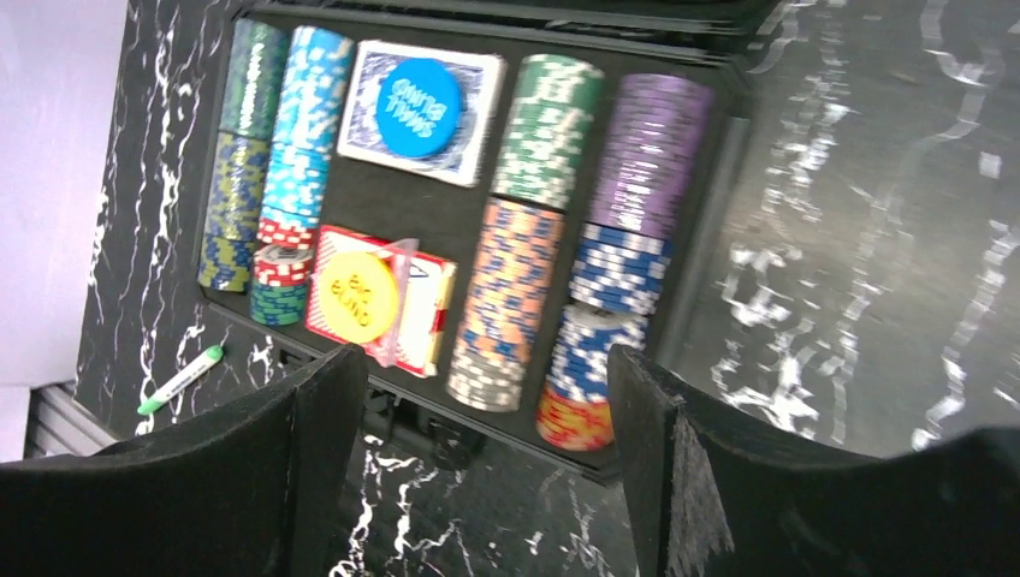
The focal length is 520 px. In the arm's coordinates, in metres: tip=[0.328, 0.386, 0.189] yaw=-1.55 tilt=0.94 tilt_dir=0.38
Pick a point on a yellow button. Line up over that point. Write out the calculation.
Yellow button: at (359, 297)
Going straight down, the gripper lands at: (589, 328)
Gap right in the image ≈ -0.124 m
Gap up in the image ≈ 0.015 m
Image right, in the arm's axes = (cos(yaw), sin(yaw)) = (cos(-1.55), sin(-1.55)) = (0.021, -1.000)
Image up, in the arm's axes = (-sin(yaw), cos(yaw)) = (1.000, 0.021)
Move = gap right × image right + gap up × image up = -0.124 × (0.021, -1.000) + 0.015 × (1.000, 0.021) = (0.012, 0.124) m
Target = tip + move = (0.328, 0.386) + (0.012, 0.124) = (0.340, 0.510) m
Length of the move = √(0.012² + 0.124²) = 0.125 m
Lined up to begin with (within 0.02 m)? 0.125 ≥ 0.02, so no
